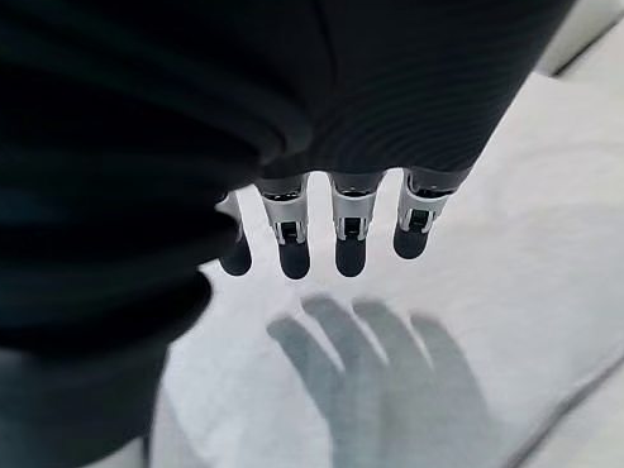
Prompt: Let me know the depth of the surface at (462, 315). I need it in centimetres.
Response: 21 cm

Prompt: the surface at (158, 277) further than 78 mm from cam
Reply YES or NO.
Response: NO

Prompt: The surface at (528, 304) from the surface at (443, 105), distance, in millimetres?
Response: 155 mm

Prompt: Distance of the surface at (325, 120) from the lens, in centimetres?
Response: 8 cm

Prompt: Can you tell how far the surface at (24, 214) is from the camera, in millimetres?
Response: 48 mm

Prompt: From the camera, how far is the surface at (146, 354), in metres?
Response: 0.06 m

